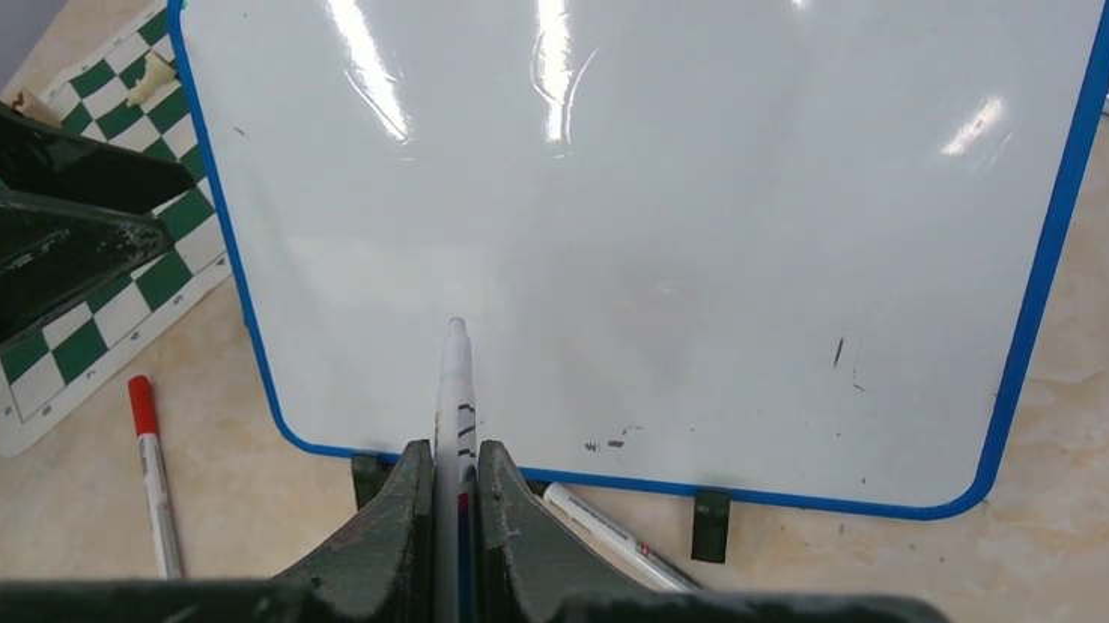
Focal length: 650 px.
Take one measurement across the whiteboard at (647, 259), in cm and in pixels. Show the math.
Real size ≈ 29.1 cm
Endpoints: (235, 259), (1055, 259)
Size in pixels = 1055 - 235 = 820 px
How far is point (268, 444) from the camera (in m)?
0.36
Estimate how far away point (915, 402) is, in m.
0.22
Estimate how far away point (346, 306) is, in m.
0.28
